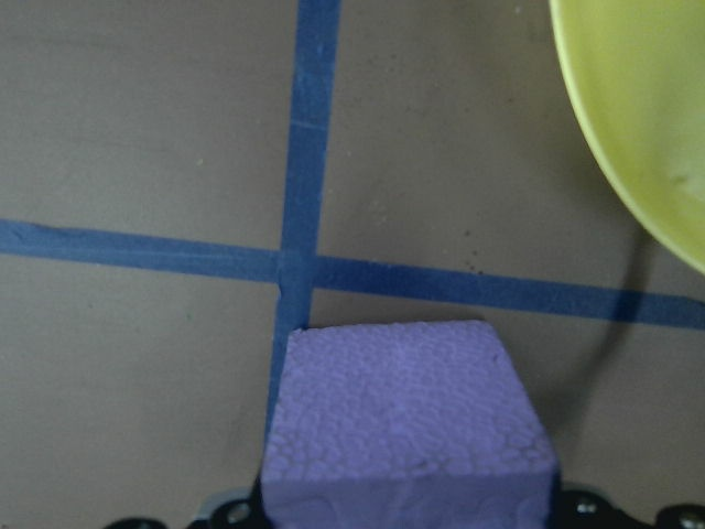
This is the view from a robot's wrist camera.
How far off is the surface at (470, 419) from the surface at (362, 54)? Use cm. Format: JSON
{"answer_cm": 9.4}
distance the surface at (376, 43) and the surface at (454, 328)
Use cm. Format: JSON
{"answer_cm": 8.2}
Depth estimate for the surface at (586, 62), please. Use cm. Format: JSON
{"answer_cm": 12.5}
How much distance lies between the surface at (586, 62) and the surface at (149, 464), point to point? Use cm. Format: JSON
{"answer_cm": 18.2}
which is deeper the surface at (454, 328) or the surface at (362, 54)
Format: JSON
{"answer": "surface at (454, 328)"}
